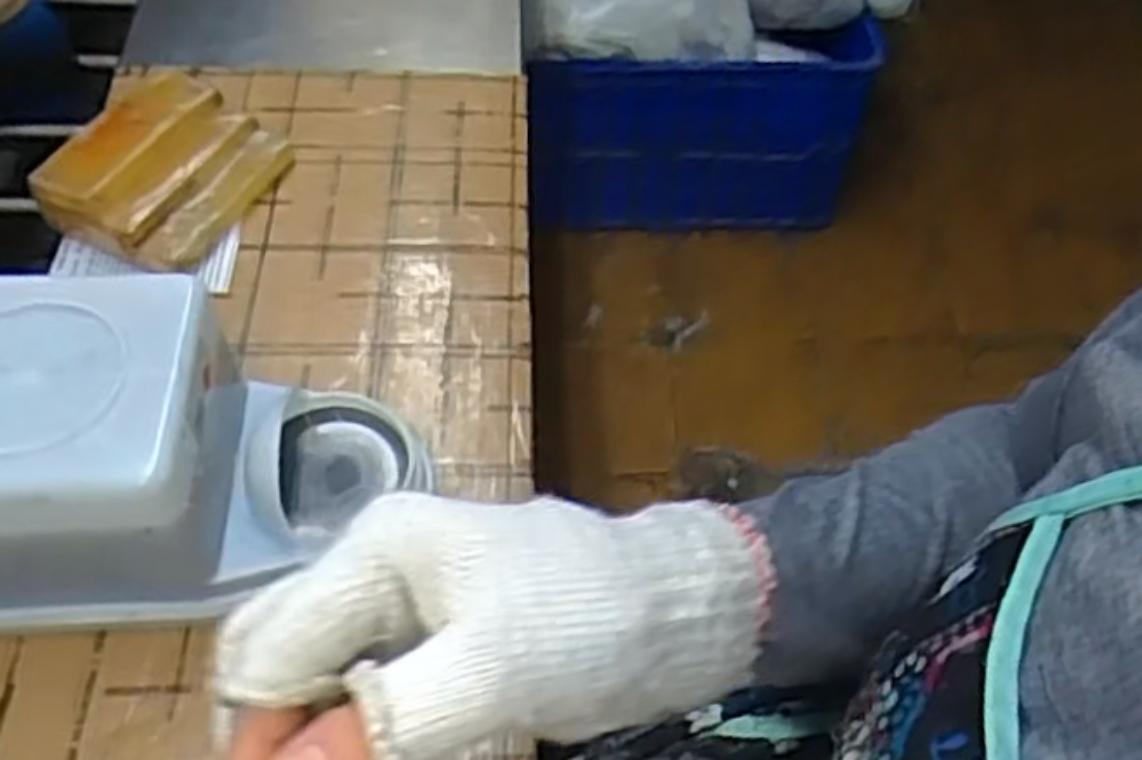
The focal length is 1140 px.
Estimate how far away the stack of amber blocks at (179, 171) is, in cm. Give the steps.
Edges: (208, 84), (63, 235)
Real size ≈ 10.5 cm
Size in the image = sqrt((208 - 63)^2 + (235 - 84)^2) = 209 px
Distance from the camera = focal length * real size / size in the image = 1140 * 10.5 / 209 = 57.3 cm
